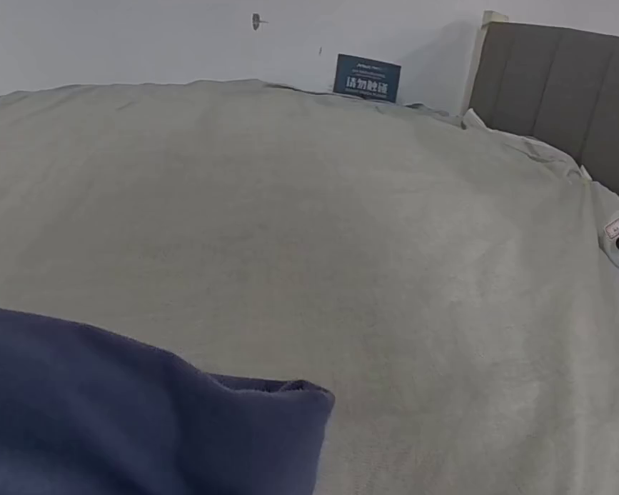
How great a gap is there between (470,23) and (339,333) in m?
1.186

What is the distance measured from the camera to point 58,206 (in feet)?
0.849

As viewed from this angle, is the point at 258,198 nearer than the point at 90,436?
No

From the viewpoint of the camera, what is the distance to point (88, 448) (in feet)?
0.305

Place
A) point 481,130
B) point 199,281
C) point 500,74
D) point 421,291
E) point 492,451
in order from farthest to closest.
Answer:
point 500,74, point 481,130, point 421,291, point 199,281, point 492,451

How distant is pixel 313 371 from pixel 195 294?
7.3 cm

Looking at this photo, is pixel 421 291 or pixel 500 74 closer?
pixel 421 291

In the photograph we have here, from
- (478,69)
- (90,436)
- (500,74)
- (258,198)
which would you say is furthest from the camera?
(478,69)

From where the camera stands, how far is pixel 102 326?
6.58 inches

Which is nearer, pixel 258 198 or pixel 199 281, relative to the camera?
pixel 199 281

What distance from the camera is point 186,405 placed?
0.107 m

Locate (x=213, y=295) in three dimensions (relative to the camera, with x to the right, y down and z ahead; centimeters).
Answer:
(-4.8, 2.4, 20.0)

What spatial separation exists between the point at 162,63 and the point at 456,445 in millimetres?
1105

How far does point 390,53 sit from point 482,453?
3.668ft

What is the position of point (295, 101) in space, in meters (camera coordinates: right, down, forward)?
(-0.018, -0.283, 0.763)

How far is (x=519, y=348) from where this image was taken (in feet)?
0.692

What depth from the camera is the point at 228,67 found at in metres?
1.021

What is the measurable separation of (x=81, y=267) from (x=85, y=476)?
141mm

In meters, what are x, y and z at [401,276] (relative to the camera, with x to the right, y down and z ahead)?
(0.057, 0.016, 0.248)

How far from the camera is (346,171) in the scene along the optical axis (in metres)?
0.390

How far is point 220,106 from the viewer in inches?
24.09

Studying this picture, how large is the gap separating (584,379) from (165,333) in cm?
23.3

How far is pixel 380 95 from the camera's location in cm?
111.0
